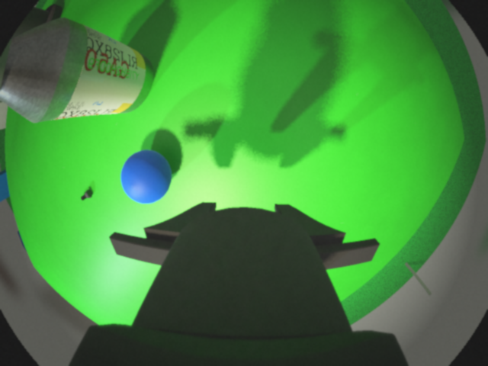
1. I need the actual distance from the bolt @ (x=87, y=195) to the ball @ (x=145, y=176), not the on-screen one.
4.8 in
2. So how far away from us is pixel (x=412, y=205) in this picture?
6.6 in
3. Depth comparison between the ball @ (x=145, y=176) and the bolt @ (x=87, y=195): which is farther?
the bolt
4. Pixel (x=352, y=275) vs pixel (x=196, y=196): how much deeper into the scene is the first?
2.3 in
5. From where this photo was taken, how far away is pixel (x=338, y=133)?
5.2 in
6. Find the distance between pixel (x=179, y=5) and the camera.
3.3 in
